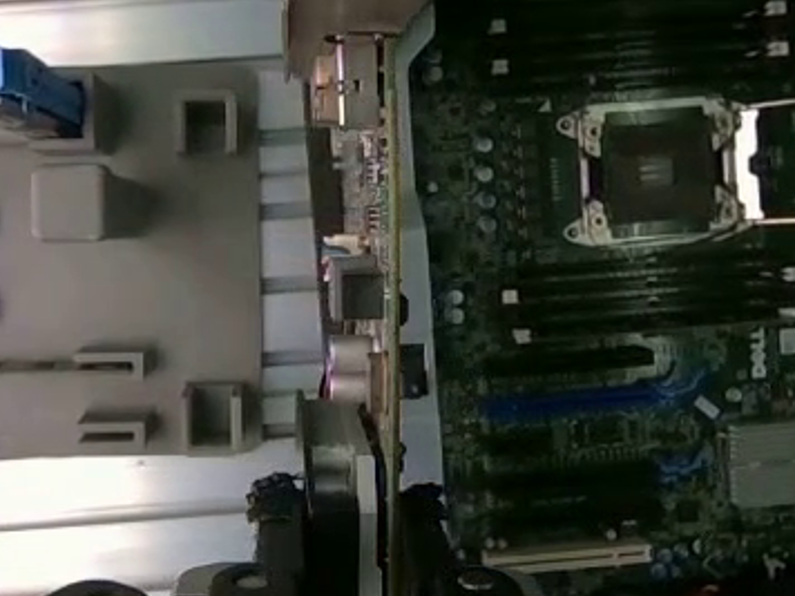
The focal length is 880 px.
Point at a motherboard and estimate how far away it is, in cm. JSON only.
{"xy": [668, 188], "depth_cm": 45.7}
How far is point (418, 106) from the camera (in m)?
0.454
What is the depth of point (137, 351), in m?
0.451
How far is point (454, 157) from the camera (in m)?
0.456
